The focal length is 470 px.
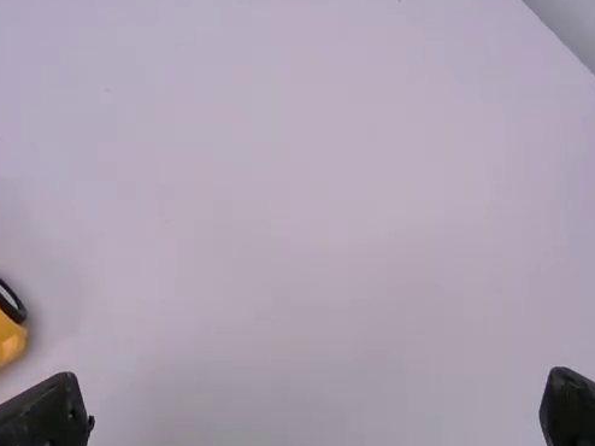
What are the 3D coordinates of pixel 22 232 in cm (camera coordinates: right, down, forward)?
(-12.9, 0.4, 22.4)

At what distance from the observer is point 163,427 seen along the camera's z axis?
0.211m

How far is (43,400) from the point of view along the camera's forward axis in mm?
83

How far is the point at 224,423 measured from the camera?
0.217 m

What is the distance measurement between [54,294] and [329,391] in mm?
137

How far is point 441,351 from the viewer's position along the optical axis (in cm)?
25.0

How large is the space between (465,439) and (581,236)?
0.150 m

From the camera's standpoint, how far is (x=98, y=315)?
0.220 m

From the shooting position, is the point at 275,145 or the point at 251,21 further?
the point at 251,21

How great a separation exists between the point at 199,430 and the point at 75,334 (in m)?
0.071

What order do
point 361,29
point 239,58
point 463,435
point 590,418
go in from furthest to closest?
1. point 361,29
2. point 239,58
3. point 463,435
4. point 590,418

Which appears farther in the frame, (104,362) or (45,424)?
(104,362)

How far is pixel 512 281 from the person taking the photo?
10.73 inches

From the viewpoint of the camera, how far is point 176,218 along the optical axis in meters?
0.242

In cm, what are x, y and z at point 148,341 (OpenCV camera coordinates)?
(-6.9, 5.5, 22.1)

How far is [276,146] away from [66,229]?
115mm

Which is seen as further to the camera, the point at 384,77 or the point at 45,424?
the point at 384,77

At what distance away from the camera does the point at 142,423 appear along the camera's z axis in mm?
210

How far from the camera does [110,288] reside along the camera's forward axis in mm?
225

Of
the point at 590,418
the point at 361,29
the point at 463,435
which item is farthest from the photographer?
the point at 361,29

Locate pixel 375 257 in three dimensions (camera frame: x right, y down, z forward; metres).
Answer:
(0.043, 0.019, 0.258)

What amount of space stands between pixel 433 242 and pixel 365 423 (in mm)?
105

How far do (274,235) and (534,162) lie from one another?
0.182 meters
